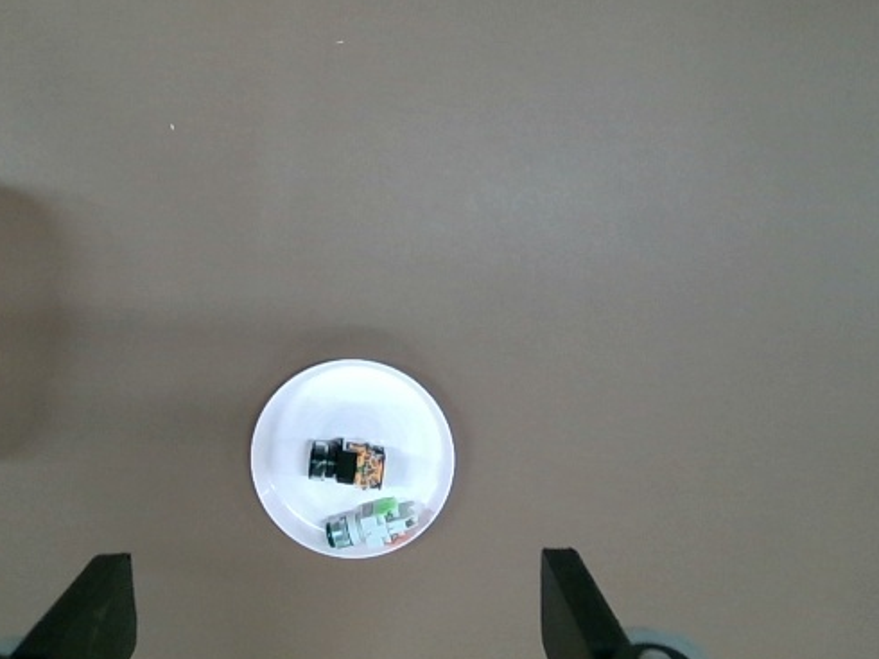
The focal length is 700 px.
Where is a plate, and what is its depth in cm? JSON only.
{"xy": [356, 399], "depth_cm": 63.7}
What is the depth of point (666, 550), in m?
0.648
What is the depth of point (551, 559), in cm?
14.5
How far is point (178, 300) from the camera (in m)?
0.635
